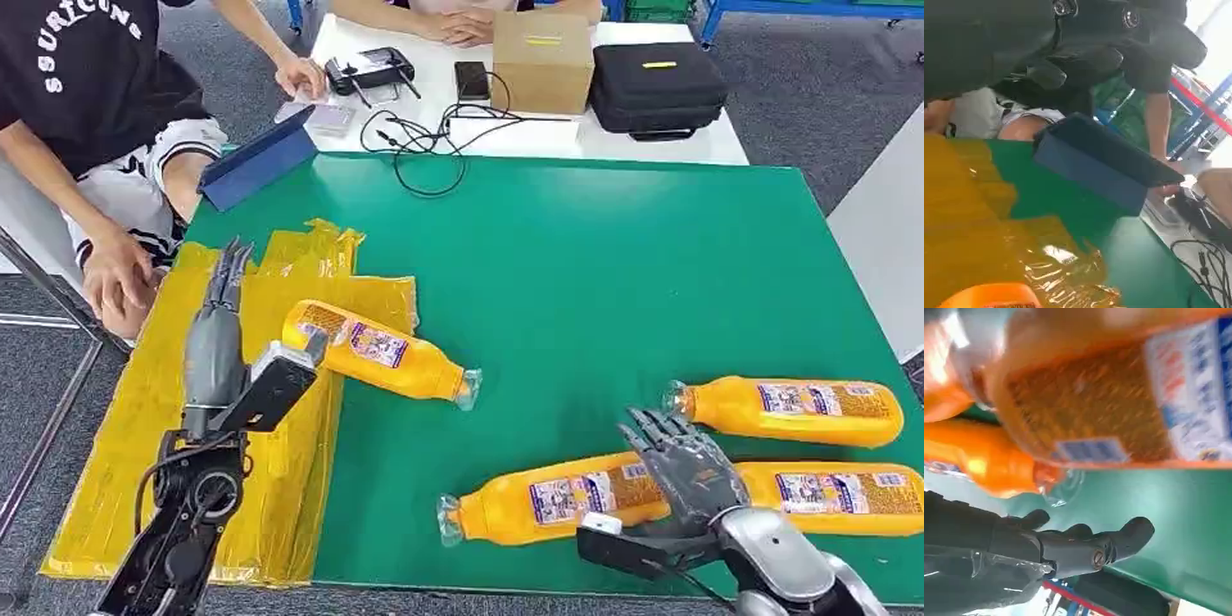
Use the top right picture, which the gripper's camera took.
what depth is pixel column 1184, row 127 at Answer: 225.5 cm
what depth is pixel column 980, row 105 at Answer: 91.9 cm
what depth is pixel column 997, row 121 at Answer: 96.3 cm
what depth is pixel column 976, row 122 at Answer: 93.6 cm
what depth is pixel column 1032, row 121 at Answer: 80.4 cm
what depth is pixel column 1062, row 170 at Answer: 62.6 cm
